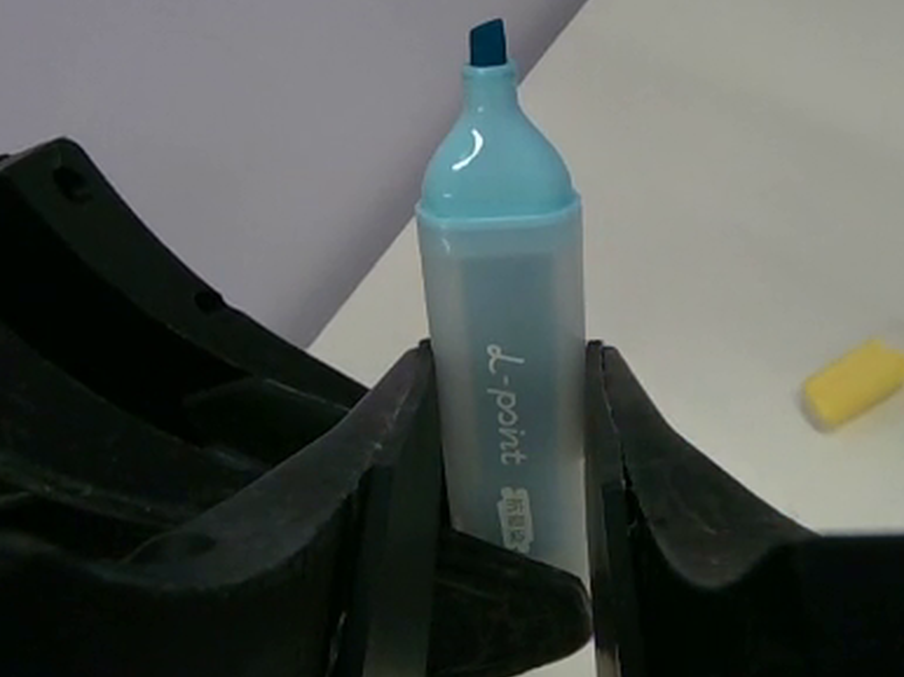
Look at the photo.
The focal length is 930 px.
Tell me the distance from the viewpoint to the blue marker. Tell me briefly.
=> Depth: 130 millimeters.
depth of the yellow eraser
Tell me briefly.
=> Roughly 386 millimeters from the viewpoint.
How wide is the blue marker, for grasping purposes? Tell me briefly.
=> roughly 23 millimeters
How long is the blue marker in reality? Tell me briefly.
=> 83 millimeters or so.
